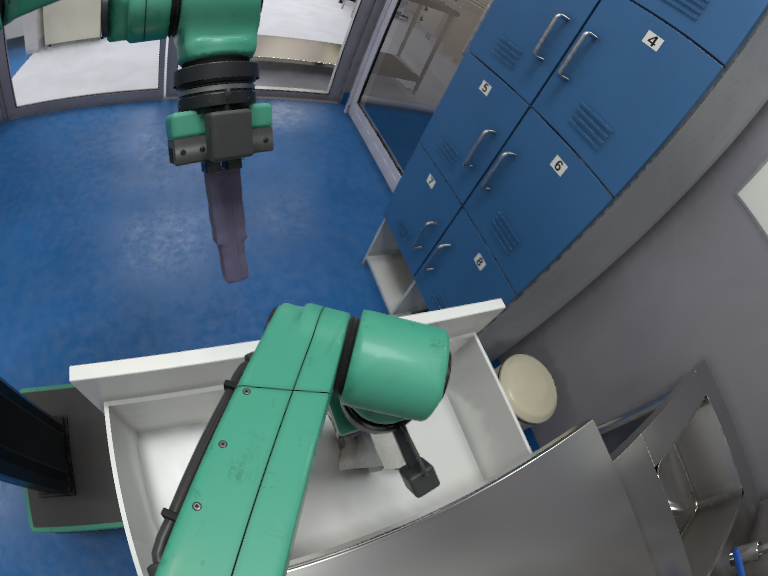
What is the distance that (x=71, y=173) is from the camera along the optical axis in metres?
1.339

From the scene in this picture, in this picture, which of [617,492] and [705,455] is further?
[705,455]

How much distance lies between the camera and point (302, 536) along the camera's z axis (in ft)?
1.492

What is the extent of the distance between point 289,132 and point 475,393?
1.977m

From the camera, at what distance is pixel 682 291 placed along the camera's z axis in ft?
2.636

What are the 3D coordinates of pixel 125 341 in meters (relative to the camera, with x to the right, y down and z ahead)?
(-0.907, 0.188, 1.079)

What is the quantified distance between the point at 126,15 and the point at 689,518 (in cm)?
129.4

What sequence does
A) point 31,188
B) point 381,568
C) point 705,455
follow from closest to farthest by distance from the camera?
point 381,568, point 705,455, point 31,188

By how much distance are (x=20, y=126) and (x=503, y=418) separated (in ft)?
9.261

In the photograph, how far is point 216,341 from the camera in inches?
48.06

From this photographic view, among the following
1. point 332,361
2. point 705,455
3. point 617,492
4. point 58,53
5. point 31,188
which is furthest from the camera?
point 58,53

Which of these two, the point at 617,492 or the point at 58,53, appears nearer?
the point at 617,492

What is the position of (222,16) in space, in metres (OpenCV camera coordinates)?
(-0.115, -0.193, 0.198)

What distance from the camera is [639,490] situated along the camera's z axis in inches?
16.43

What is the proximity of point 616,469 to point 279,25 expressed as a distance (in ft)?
14.491

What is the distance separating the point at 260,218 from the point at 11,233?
1236mm

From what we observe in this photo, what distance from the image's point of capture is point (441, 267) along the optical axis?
3.725 ft

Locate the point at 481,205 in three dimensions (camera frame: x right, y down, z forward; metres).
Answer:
(0.259, -0.219, 0.951)

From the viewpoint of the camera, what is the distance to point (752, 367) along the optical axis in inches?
24.15

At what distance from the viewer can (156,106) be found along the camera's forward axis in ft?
5.969

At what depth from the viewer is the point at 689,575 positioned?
1.124 feet

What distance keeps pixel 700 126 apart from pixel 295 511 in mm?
849

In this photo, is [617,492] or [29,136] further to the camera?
[29,136]
